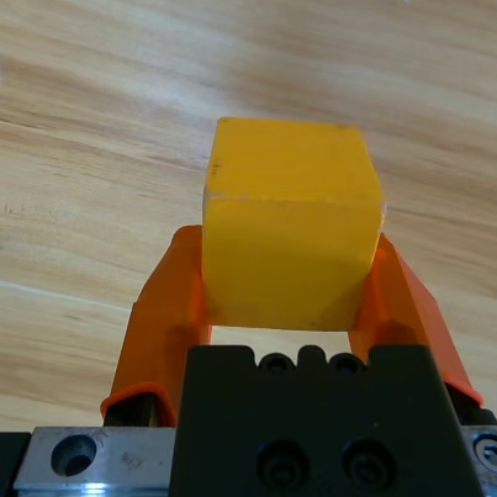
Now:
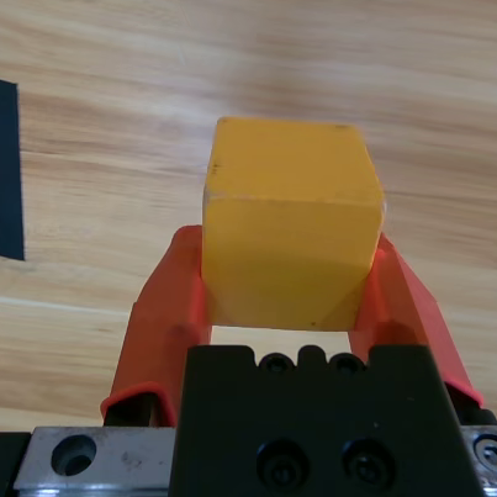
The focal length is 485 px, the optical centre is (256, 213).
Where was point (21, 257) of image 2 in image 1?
out of view
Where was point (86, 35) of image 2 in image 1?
[82, 2]
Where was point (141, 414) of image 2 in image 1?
on the gripper
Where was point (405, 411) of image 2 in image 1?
on the gripper
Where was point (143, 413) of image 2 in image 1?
on the gripper
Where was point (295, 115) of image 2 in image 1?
[300, 116]
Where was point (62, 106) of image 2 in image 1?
[47, 77]
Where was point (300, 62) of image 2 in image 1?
[313, 60]
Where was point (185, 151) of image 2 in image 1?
[178, 140]
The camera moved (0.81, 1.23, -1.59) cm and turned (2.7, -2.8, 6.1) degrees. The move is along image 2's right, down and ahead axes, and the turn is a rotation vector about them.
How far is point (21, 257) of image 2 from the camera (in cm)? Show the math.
In image 1: out of view, so can't triangulate
Depth ≈ 27.8 cm
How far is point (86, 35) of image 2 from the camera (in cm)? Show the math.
In image 1: (82, 2)
Lens distortion: small
Corrected for the turn = (82, 2) rotated by (-2.7, 2.8, -6.1) degrees = (92, 50)
Shift in y = 50 - 35 = 15 px
Pixels from centre = 50 - 213 = -163 px
Depth = (focal length · move down - pixels from centre · move ahead) / shift = (485 · 1.23 - (-163) · (-1.59)) / 15 = (596.55 - 259.17) / 15 = 337.38 / 15 = 22.5 cm
